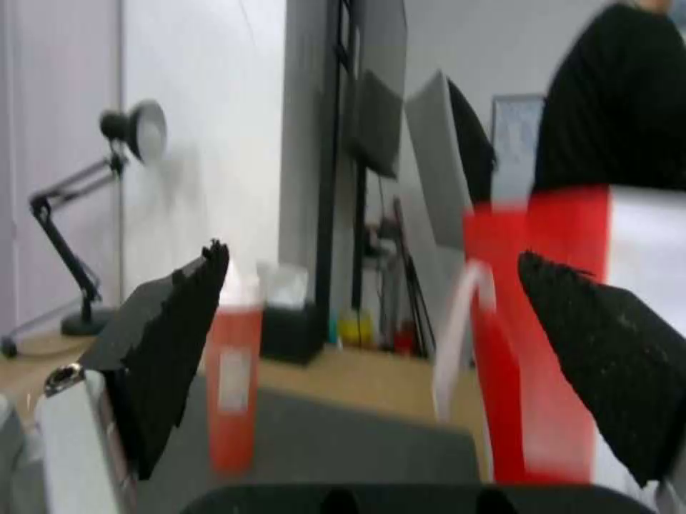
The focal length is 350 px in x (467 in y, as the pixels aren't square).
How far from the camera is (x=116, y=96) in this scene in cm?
105.3

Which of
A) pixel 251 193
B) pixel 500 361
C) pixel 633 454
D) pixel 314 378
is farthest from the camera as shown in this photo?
pixel 251 193

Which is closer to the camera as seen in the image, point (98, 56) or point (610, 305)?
point (610, 305)

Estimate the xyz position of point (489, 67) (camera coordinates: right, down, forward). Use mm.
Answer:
(1114, -1087, 2638)

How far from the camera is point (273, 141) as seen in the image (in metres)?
0.955

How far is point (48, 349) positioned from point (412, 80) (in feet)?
8.802

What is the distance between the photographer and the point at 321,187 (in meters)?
1.059

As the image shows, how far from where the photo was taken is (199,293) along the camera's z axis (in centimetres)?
10.1

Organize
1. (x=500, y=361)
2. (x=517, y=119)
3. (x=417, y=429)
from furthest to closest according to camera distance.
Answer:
(x=517, y=119) > (x=417, y=429) > (x=500, y=361)

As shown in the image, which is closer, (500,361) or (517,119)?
(500,361)

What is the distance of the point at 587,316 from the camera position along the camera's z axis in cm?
9.0

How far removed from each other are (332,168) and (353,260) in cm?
58.7

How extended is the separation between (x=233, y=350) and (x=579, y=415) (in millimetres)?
367

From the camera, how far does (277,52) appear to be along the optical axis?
0.938 meters

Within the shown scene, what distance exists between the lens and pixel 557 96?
101.8 centimetres

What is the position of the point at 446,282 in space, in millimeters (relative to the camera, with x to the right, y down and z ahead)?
(837, 157, 2845)

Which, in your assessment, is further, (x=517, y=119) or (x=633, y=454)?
(x=517, y=119)

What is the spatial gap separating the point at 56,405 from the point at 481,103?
2975 millimetres

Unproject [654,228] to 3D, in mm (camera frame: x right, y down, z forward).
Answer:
(189, -13, 210)

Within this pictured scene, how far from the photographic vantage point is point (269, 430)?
1.825ft

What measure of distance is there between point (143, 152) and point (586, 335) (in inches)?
38.39

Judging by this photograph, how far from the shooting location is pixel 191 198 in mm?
1031

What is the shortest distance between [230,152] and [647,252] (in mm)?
959
